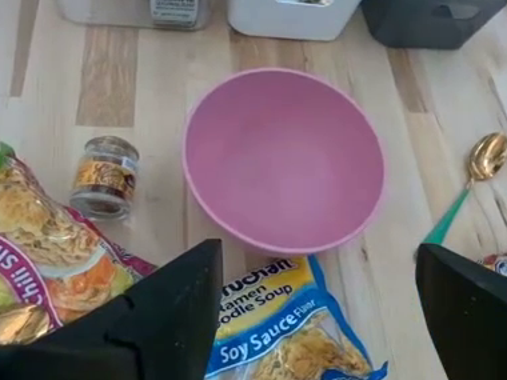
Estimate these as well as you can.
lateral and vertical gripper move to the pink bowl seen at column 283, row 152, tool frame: Left: 10 mm; down: 47 mm
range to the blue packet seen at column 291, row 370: 269 mm
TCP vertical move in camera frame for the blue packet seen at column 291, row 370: Down
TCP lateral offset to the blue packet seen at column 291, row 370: Left: 5 mm
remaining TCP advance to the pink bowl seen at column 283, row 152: 262 mm
